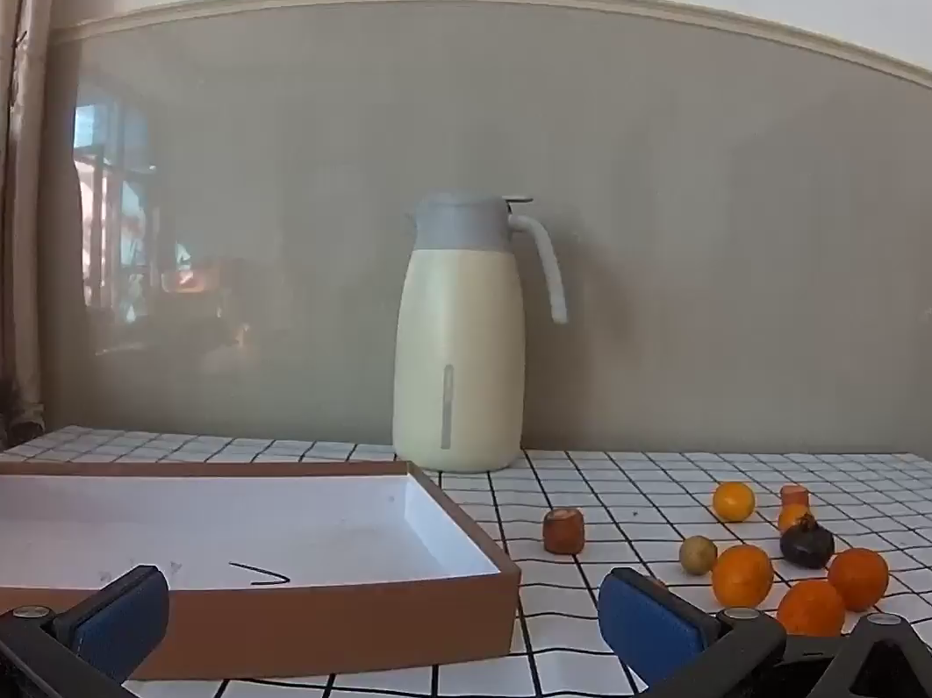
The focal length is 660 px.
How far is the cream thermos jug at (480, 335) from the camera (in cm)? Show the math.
Physical span: about 27.1 cm
Edges: (467, 472), (494, 195)
Apparent span = sqrt((494 - 467)^2 + (472 - 195)^2) = 278 px
Distance from the camera = focal length * physical span / apparent span = 660 * 27.1 / 278 = 64.3 cm
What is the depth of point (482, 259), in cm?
61.0
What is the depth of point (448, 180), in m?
0.73
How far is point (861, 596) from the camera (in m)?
0.31
